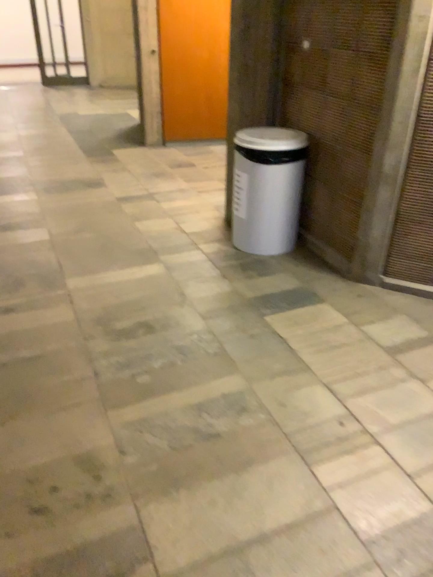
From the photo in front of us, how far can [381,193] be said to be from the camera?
8.46ft

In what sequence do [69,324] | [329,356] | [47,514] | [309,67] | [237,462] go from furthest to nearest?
[309,67], [69,324], [329,356], [237,462], [47,514]

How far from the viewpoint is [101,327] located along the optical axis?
8.07 ft

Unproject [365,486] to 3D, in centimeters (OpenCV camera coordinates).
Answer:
(51, 69, 163)

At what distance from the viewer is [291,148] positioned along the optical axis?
285 centimetres

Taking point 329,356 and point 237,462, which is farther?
point 329,356

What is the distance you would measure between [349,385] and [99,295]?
1.44 meters

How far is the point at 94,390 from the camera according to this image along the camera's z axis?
2.05 metres

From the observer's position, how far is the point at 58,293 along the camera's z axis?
9.03 feet

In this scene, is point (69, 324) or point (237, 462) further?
point (69, 324)

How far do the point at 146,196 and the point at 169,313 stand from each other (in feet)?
6.32

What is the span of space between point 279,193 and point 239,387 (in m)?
1.34

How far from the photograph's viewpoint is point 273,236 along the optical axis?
3.07 metres

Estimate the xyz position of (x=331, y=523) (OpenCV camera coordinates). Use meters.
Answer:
(0.36, 0.76, 1.51)

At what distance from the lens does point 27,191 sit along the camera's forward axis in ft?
14.1

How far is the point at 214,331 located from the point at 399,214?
117 centimetres

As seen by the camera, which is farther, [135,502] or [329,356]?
[329,356]

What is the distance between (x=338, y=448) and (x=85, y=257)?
6.72 feet

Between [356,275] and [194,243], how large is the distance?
112 cm

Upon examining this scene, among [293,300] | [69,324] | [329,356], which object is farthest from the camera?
[293,300]

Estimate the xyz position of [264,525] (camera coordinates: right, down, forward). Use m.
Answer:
(0.15, 0.76, 1.50)

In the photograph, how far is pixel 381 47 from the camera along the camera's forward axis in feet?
7.89

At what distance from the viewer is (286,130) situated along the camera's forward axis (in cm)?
317
